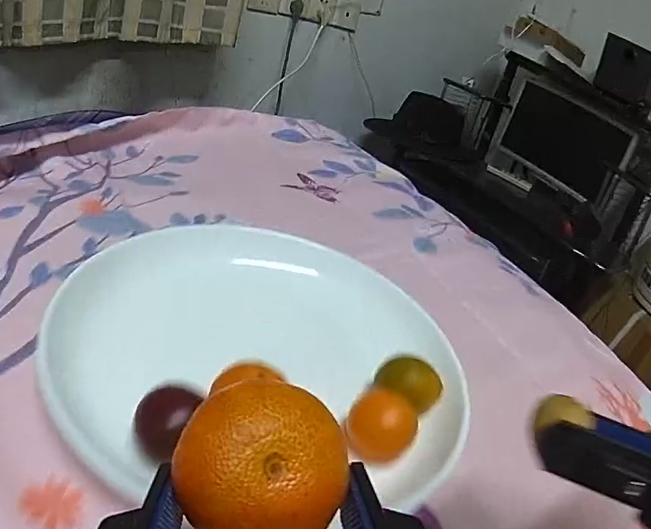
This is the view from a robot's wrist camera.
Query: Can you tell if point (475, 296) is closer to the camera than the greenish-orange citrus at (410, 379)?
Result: no
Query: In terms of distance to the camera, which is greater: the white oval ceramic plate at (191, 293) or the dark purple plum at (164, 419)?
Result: the white oval ceramic plate
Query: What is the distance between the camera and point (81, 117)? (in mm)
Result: 476 millimeters
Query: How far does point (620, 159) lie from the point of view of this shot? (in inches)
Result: 46.8 inches
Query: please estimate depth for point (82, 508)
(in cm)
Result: 17.2 centimeters
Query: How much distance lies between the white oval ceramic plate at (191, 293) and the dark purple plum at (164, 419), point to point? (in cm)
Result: 14.5 centimeters
